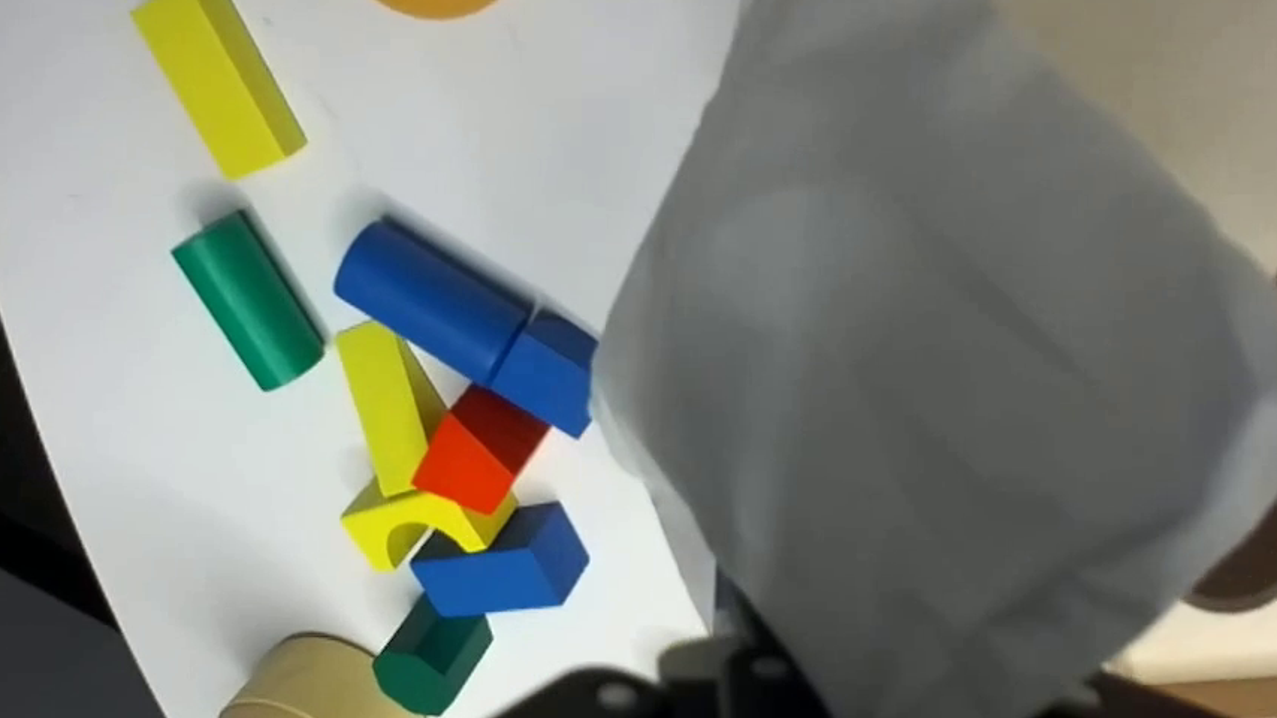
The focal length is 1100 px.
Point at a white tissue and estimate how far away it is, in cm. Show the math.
Pixel: (972, 394)
Edges: (700, 532), (1124, 133)
Size in pixels = sqrt((1124 - 700)**2 + (532 - 133)**2) = 582 px
Real size ~ 6.4 cm
Depth = focal length * real size / size in pixels = 1100 * 6.4 / 582 = 12.1 cm
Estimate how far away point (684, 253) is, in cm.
13.7
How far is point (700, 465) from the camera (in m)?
0.133
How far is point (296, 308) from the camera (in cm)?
41.3
